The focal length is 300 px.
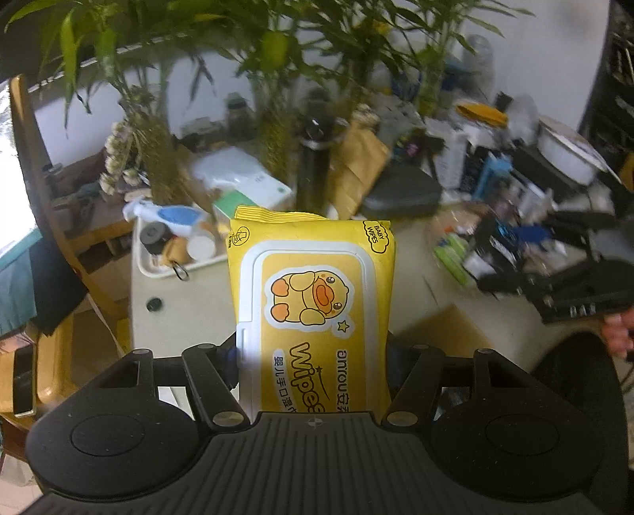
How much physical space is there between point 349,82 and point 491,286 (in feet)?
1.972

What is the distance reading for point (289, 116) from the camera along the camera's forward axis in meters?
0.550

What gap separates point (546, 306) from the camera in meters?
0.155

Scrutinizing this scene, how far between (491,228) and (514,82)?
1.366 m

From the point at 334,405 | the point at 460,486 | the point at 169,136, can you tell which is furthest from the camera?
the point at 169,136

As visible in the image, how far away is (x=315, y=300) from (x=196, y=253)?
0.448m

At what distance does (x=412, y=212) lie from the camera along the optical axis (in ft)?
2.008

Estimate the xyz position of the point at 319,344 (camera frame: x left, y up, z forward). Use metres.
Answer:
(-0.002, -0.029, 0.105)

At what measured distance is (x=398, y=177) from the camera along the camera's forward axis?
2.080ft

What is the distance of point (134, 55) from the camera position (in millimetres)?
333

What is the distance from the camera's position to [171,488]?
0.120 ft

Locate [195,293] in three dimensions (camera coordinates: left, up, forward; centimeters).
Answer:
(21.1, -5.2, 49.0)

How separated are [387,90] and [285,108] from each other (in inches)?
30.45

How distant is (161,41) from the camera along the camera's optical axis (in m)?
0.342

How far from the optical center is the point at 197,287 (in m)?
0.500

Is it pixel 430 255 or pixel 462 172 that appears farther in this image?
pixel 462 172

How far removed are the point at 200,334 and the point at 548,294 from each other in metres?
0.457

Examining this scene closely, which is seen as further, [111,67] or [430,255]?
[430,255]

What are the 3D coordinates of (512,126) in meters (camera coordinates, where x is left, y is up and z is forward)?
(-0.656, 0.456, 0.737)

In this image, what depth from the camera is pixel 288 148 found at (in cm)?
60.5

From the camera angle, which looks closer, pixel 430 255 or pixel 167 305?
pixel 167 305

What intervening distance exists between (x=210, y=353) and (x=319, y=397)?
4.4 centimetres

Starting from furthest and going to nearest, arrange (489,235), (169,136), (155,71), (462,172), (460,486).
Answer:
(462,172)
(169,136)
(155,71)
(489,235)
(460,486)
